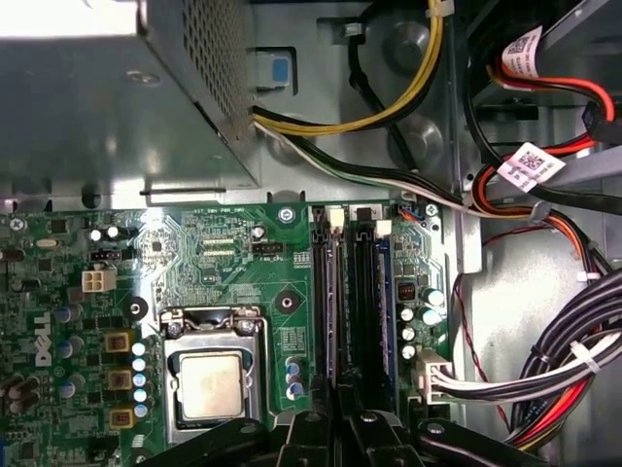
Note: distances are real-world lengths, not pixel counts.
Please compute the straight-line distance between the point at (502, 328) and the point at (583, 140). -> approximately 0.115 meters
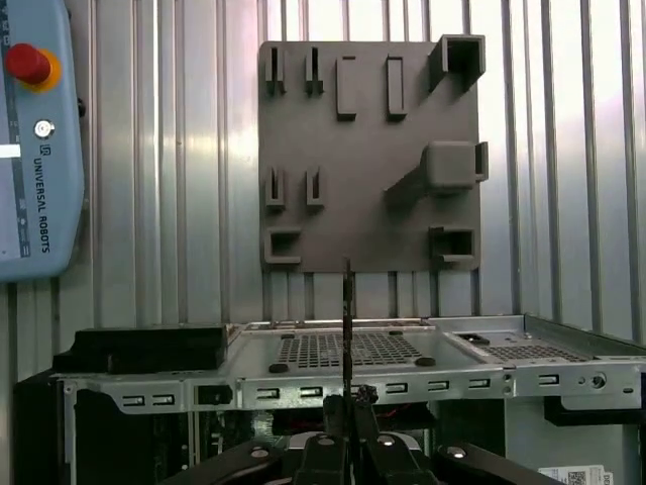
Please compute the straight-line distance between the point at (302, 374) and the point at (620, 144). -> approximately 0.390 meters
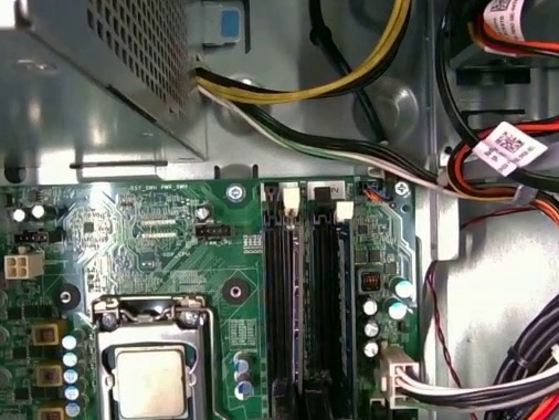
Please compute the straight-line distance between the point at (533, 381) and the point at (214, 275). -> approximately 0.126 meters
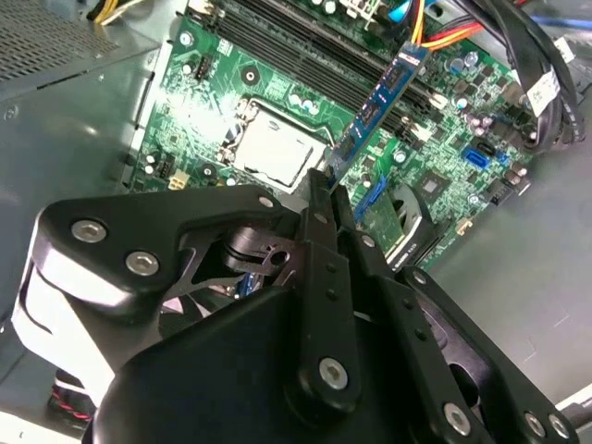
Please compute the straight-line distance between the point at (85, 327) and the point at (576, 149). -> approximately 0.274 meters
